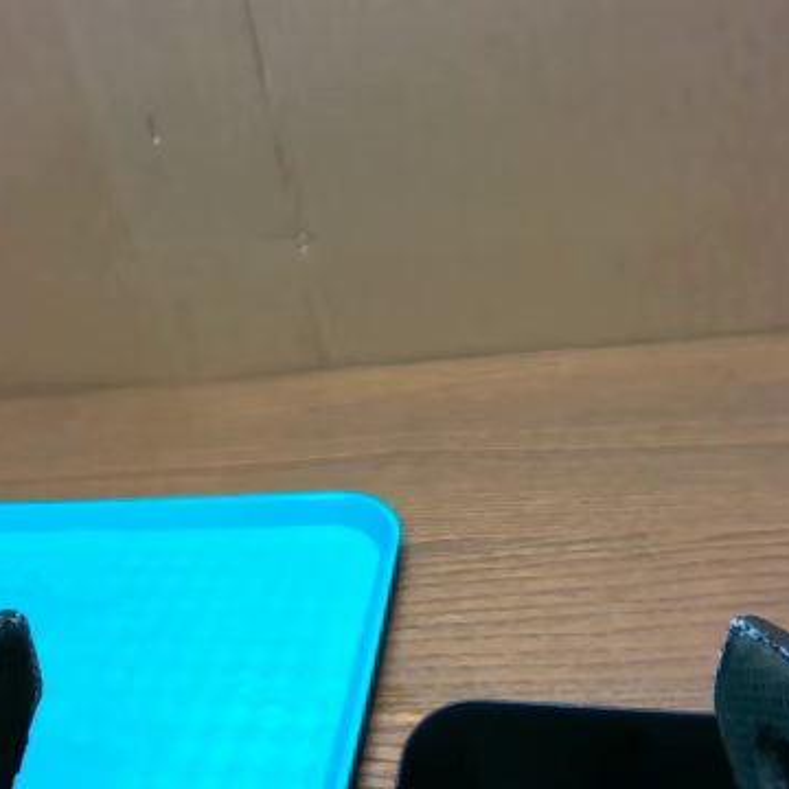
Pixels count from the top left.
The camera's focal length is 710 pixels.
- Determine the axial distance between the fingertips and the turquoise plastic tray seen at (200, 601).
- roughly 0.237 metres
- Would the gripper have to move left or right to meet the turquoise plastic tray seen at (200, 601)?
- left
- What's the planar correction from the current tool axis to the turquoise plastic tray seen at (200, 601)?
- left: 0.097 metres, down: 0.197 metres
